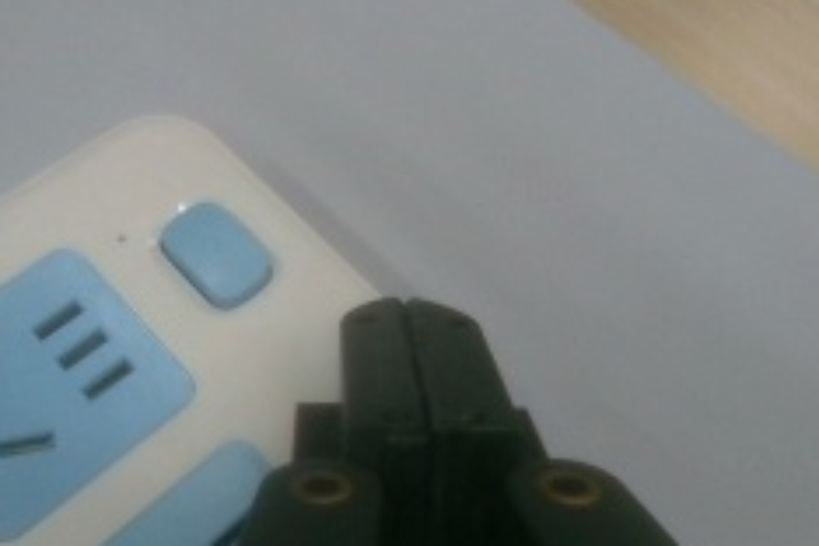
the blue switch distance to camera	0.12m
